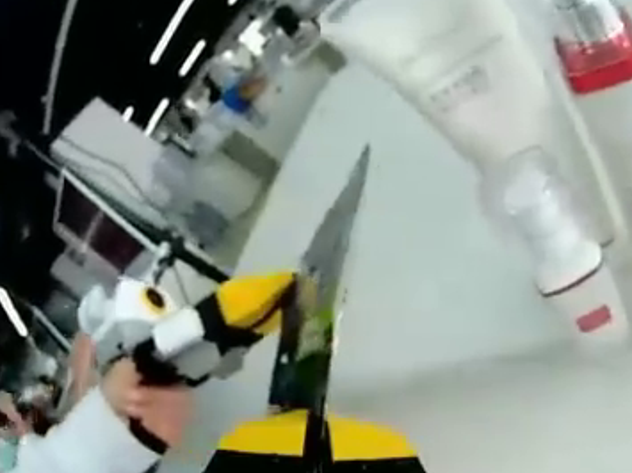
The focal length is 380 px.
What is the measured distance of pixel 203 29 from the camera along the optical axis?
150.81 inches

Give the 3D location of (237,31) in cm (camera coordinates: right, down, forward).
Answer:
(-91.0, -239.4, 386.0)

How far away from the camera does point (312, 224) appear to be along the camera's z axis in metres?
0.531

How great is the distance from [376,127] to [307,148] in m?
0.260

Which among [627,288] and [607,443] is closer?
[607,443]

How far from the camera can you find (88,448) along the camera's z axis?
226mm

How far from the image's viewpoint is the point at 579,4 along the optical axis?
0.079 meters

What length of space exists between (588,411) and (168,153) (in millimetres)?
3829

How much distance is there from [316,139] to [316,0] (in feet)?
11.881

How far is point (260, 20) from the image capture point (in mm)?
3775

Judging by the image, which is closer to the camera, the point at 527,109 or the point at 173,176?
the point at 527,109

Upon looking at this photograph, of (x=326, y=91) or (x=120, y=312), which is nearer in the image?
(x=120, y=312)

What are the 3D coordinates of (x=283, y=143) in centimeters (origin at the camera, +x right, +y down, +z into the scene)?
(-24.2, -70.9, 279.9)

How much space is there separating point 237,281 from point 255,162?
3364mm

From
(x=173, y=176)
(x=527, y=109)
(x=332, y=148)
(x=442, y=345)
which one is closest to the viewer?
(x=527, y=109)

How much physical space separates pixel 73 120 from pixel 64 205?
152.64 inches

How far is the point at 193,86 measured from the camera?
165.96 inches

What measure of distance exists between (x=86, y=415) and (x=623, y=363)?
1.175ft

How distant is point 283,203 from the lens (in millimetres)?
695

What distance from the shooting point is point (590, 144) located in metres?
0.113

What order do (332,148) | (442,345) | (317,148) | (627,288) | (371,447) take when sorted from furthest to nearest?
(317,148)
(332,148)
(442,345)
(627,288)
(371,447)

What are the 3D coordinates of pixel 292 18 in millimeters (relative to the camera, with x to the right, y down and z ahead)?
(-258, -2431, 3701)

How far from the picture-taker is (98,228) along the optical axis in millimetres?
660
